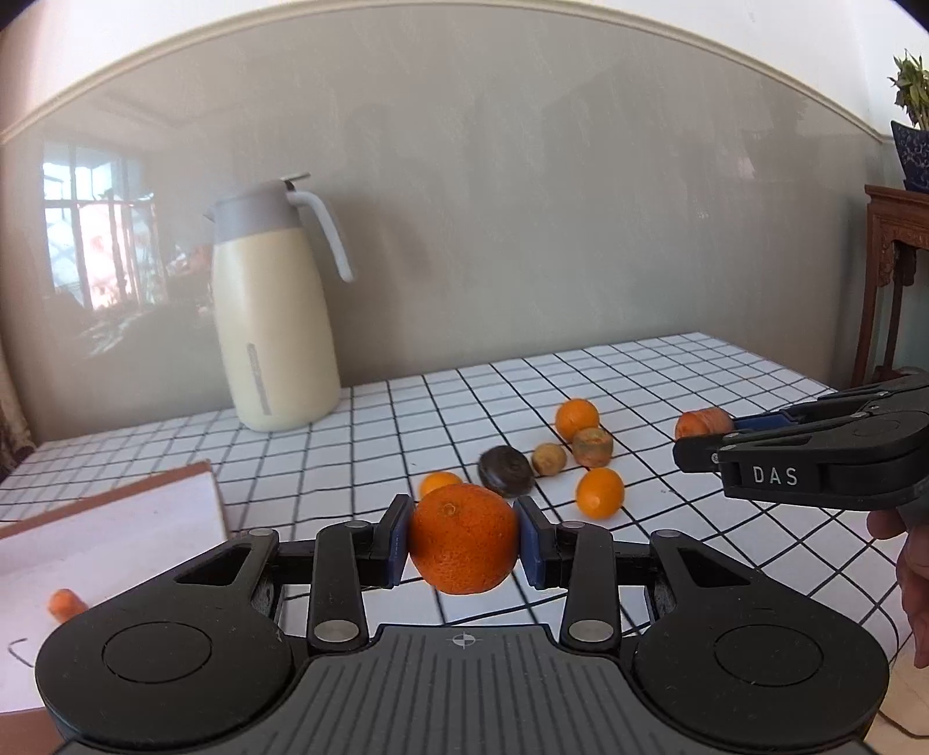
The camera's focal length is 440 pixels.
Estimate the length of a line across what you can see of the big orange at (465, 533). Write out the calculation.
Actual size ≈ 3.5 cm
Edges: (449, 595), (478, 485)
Size in the image = sqrt((478 - 449)^2 + (595 - 485)^2) = 114 px
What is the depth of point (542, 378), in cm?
53.6
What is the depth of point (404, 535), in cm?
12.4
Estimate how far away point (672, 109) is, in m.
0.548
